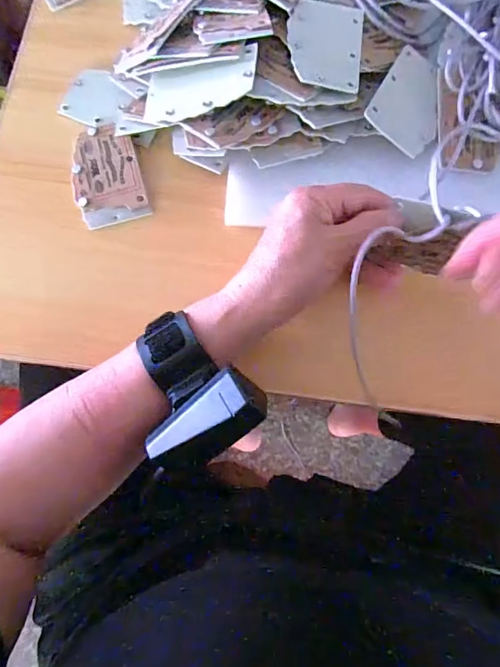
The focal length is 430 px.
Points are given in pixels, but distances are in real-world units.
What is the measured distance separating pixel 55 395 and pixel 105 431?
1.52 inches

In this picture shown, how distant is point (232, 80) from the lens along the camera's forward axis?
0.305 m

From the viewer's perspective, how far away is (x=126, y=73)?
342 mm

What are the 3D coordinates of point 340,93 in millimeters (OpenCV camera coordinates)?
(65, -172, 310)

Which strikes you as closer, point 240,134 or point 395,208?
point 395,208

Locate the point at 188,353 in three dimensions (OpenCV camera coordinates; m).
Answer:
(-0.036, 0.012, 0.255)

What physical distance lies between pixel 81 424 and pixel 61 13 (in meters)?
0.372

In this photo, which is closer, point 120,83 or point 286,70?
point 286,70

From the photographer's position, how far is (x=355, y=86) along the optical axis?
310 millimetres

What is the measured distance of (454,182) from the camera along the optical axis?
1.084 ft

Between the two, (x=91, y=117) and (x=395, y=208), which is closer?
(x=395, y=208)

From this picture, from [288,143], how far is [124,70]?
5.67 inches

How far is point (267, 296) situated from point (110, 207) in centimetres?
16.5

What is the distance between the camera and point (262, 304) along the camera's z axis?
257 millimetres

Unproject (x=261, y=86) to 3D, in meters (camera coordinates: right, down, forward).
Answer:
(0.008, -0.176, 0.307)

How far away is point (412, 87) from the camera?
0.335 m

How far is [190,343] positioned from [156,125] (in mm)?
183

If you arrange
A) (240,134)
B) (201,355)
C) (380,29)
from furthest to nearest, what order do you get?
(380,29)
(240,134)
(201,355)

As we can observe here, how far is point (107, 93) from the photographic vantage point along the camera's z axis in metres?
0.358

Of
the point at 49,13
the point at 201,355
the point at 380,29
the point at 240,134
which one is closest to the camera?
the point at 201,355

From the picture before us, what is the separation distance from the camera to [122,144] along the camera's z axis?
346 millimetres

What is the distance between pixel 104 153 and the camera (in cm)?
34.7

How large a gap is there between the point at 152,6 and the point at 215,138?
0.171 meters
